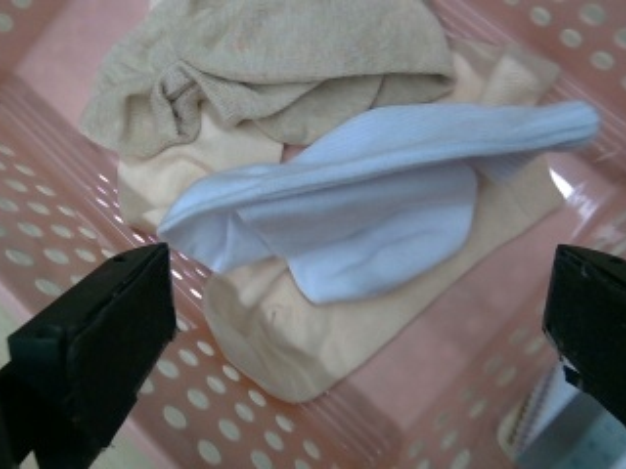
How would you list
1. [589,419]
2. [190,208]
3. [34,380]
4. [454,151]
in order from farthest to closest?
[190,208]
[454,151]
[589,419]
[34,380]

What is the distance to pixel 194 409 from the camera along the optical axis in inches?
5.61

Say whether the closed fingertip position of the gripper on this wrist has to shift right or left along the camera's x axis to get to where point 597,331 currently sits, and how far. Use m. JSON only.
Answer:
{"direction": "right", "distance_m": 0.040}

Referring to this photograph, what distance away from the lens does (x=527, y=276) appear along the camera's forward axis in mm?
181

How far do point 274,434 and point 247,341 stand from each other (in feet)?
0.134

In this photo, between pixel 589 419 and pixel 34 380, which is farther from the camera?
pixel 589 419

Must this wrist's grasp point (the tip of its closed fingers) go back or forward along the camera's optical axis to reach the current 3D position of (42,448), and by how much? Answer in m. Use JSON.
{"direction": "back", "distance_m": 0.050}

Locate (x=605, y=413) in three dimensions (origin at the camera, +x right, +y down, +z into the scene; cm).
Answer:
(7.1, 4.4, 10.2)

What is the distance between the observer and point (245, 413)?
0.527ft

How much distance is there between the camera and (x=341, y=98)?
0.187m

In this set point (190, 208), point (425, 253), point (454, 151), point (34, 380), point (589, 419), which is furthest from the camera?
point (425, 253)

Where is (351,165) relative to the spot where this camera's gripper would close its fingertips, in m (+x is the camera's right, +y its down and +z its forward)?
(0.001, -0.029, 0.024)

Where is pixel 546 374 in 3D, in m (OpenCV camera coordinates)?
(0.074, 0.044, 0.132)

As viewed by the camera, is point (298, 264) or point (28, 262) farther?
point (298, 264)

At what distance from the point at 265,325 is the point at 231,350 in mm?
19

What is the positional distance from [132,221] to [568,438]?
0.184 m

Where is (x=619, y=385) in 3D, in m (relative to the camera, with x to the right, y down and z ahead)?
(0.052, 0.026, 0.070)

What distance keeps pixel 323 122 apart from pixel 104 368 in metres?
0.148

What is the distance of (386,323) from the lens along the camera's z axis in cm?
18.7

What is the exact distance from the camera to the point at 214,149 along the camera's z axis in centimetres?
20.0

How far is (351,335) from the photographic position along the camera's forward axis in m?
0.188

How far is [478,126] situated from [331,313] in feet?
0.326

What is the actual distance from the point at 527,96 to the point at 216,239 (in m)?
0.139

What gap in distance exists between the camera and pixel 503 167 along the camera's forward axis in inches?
5.82

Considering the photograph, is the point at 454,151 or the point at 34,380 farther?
the point at 454,151

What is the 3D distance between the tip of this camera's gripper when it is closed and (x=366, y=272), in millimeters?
68

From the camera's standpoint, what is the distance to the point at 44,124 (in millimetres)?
221
